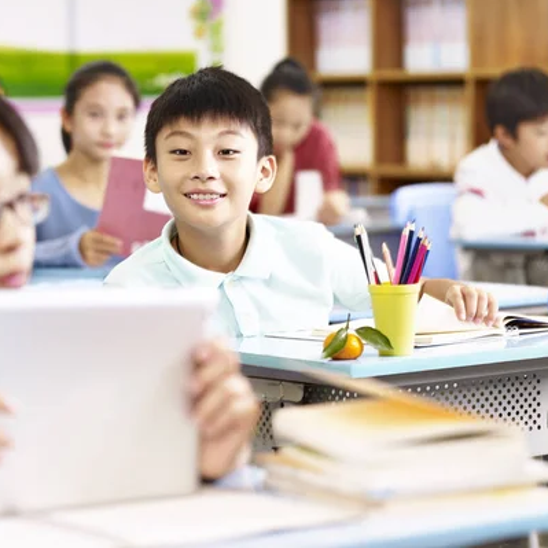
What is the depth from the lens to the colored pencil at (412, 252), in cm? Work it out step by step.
Opposite edges: (420, 228), (407, 283)
True size across the line of sight ≈ 8.7 cm
Apparent size = sqrt((420 - 407)^2 + (283 - 228)^2) = 57 px
Focal length ≈ 1500 px
Distance = focal length * true size / apparent size = 1500 * 8.7 / 57 = 228.9 cm
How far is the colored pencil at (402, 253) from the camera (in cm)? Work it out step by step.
Opposite edges: (410, 222), (394, 284)
True size across the line of sight ≈ 9.9 cm
Apparent size = sqrt((410 - 394)^2 + (284 - 222)^2) = 64 px
Distance = focal length * true size / apparent size = 1500 * 9.9 / 64 = 232.0 cm
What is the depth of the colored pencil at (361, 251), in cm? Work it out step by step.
Opposite edges: (360, 224), (368, 284)
True size across the line of sight ≈ 9.6 cm
Apparent size = sqrt((368 - 360)^2 + (284 - 224)^2) = 61 px
Distance = focal length * true size / apparent size = 1500 * 9.6 / 61 = 236.1 cm
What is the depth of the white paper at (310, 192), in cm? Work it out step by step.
Opposite edges: (310, 170), (309, 220)
True size across the line of sight ≈ 18.6 cm
Apparent size = sqrt((310 - 309)^2 + (220 - 170)^2) = 50 px
Distance = focal length * true size / apparent size = 1500 * 18.6 / 50 = 558.0 cm
